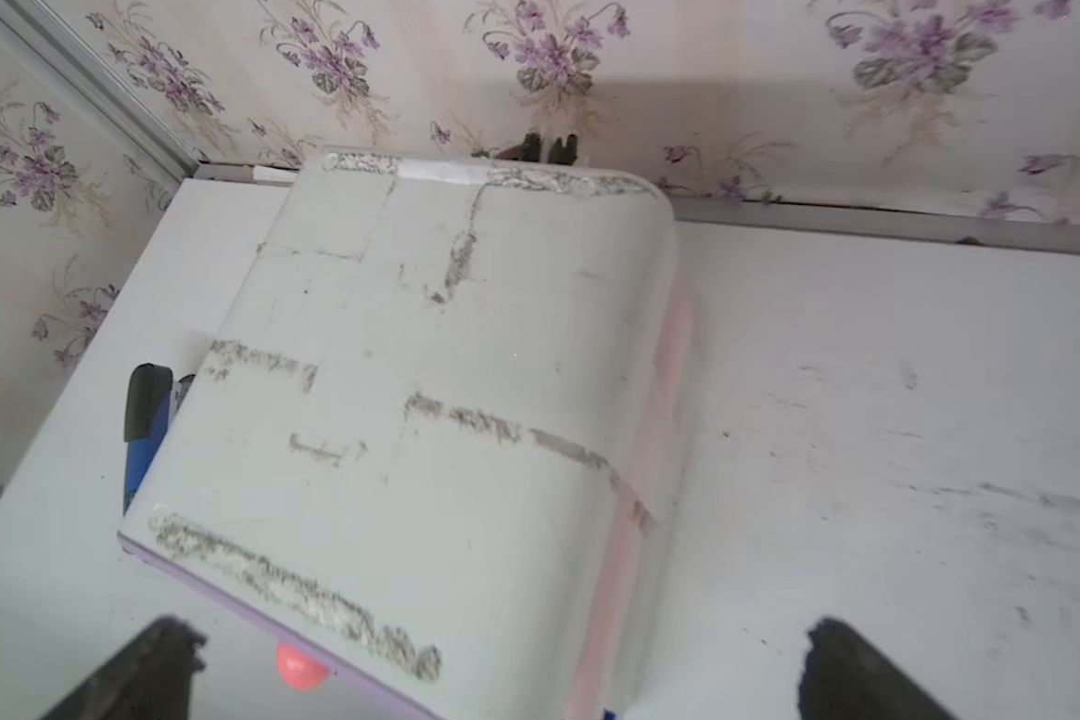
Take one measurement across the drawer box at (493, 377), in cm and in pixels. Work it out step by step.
True size ≈ 19.7 cm
Edges: (345, 667), (600, 170)
Size in pixels = sqrt((600 - 345)^2 + (667 - 170)^2) = 559 px
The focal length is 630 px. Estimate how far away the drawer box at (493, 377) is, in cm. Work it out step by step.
Depth = focal length * true size / size in pixels = 630 * 19.7 / 559 = 22.2 cm
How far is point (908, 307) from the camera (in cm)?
42.0
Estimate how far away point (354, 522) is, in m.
0.225
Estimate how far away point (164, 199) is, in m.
0.790
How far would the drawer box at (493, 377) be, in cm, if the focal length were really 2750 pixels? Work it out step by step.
Depth = focal length * true size / size in pixels = 2750 * 19.7 / 559 = 96.9 cm
